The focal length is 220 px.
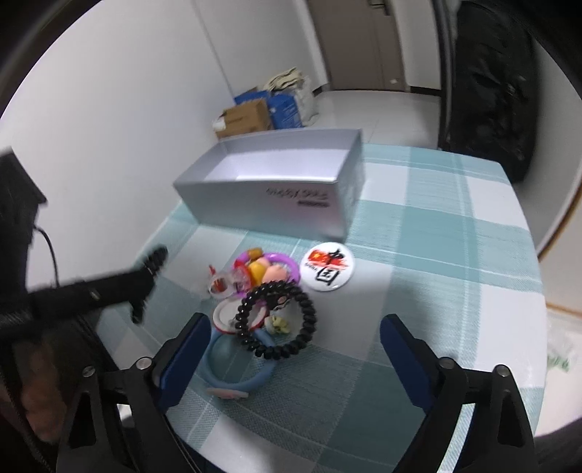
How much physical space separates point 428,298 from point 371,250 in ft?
0.20

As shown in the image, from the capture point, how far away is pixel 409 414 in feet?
0.30

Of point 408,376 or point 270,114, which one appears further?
point 270,114

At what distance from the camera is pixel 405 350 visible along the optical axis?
7.7cm

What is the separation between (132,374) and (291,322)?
4.41 inches

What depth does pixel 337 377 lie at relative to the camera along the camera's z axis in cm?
12.1

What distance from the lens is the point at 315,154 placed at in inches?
8.98

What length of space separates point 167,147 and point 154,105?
230mm

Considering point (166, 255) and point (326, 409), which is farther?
point (166, 255)

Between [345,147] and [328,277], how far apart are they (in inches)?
5.38

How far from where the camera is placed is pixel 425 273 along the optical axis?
147 mm

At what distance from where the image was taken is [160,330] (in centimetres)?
17.2

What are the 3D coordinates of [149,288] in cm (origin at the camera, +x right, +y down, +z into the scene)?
(-8.7, 2.1, 11.1)

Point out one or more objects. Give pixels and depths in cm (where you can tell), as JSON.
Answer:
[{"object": "round white badge", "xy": [327, 266], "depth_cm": 16.7}, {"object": "light blue ring", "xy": [236, 371]}]

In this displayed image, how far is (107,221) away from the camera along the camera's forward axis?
0.68m

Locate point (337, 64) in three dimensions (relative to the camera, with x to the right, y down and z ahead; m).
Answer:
(0.425, -1.972, 1.715)

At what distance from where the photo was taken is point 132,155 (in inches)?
27.71

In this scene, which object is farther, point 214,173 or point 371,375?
point 214,173
